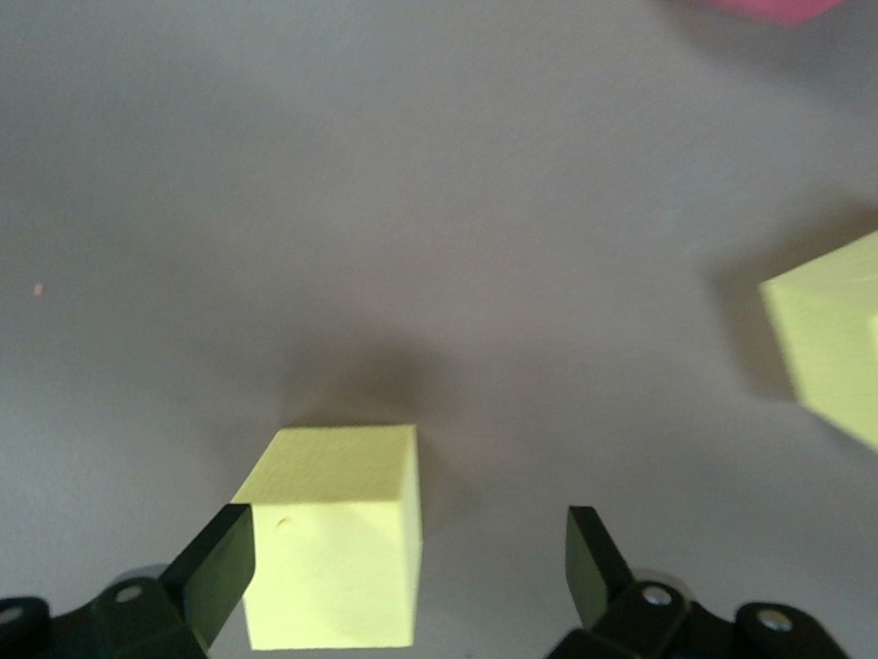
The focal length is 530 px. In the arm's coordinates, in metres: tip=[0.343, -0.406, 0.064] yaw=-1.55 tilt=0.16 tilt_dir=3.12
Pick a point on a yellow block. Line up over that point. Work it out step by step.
Yellow block: pixel (331, 493)
Where the gripper would land: (416, 479)
Gap right in the image ≈ -0.028 m
Gap up in the image ≈ 0.006 m, after correcting for the viewing angle (in raw pixels, the point is below the landing spot)
Image right, in the arm's axes = (cos(yaw), sin(yaw)) = (cos(-1.55), sin(-1.55)) = (0.021, -1.000)
Image up, in the arm's axes = (-sin(yaw), cos(yaw)) = (1.000, 0.021)
Move = gap right · image right + gap up · image up = -0.028 · (0.021, -1.000) + 0.006 · (1.000, 0.021) = (0.005, 0.028) m
Target = tip + move = (0.343, -0.406) + (0.005, 0.028) = (0.348, -0.378) m
Length of the move = √(0.005² + 0.028²) = 0.028 m
Lined up to begin with (within 0.02 m)? 0.028 ≥ 0.02, so no
